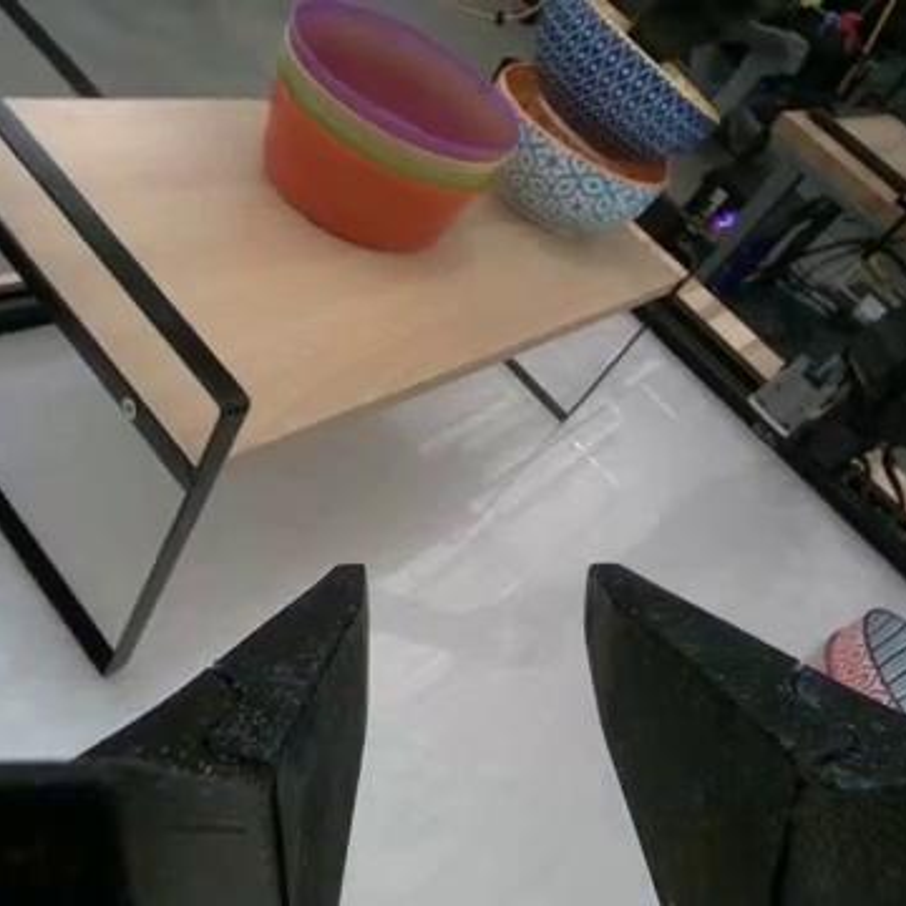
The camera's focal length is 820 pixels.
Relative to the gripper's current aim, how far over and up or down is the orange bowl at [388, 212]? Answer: 0.019 m left, 0.035 m up
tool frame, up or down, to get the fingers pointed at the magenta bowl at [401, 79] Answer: Up
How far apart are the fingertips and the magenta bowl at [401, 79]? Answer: Around 0.364 m
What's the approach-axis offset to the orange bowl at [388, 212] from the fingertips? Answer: Around 0.293 m
